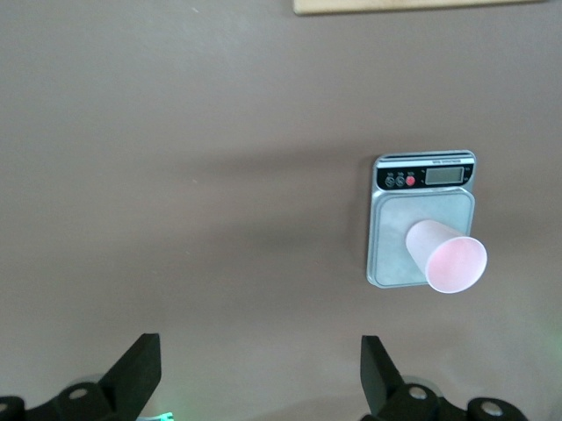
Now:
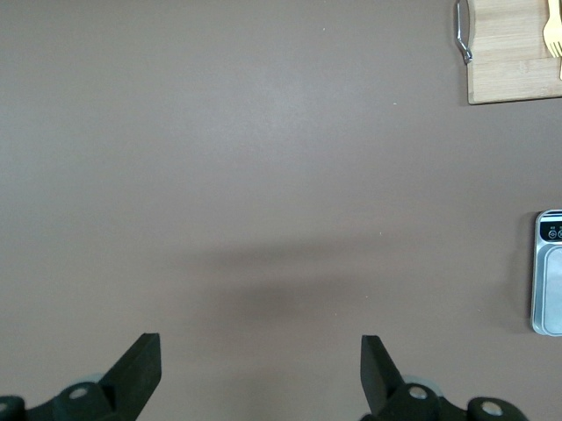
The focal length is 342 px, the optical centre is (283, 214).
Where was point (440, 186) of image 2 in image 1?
[264, 124]
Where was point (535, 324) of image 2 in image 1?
[369, 275]
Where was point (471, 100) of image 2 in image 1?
[295, 8]
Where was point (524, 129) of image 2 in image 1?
[365, 52]
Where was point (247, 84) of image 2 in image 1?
out of view
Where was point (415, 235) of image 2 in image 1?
[238, 183]
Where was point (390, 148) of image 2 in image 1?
[196, 74]
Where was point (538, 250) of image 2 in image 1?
[374, 199]
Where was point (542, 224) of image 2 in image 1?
[379, 170]
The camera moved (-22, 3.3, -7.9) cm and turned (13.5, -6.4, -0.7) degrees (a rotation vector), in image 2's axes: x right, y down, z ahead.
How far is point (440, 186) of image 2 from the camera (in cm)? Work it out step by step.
In image 1: (264, 124)
Lens distortion: small
Without the rotation = (264, 124) rotated by (-13.5, 6.4, 0.7) degrees = (303, 207)
Disparity in x = 303 - 440 = -137 px
Pixels from centre = 303 - 283 = 20 px
Depth = (focal length * move right - pixels from centre * move ahead) / disparity = (342 * (-22) - 20 * (-7.9)) / (-137) = (-7524 - (-158)) / (-137) = -7366 / (-137) = 53.8 cm
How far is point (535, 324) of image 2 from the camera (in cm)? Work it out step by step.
In image 1: (369, 275)
Lens distortion: small
Without the rotation = (369, 275) rotated by (-13.5, 6.4, 0.7) degrees = (418, 369)
Disparity in x = 418 - 535 = -117 px
Pixels from centre = 418 - 283 = 135 px
Depth = (focal length * move right - pixels from centre * move ahead) / disparity = (342 * (-22) - 135 * (-7.9)) / (-117) = (-7524 - (-1066.5)) / (-117) = -6457.5 / (-117) = 55.2 cm
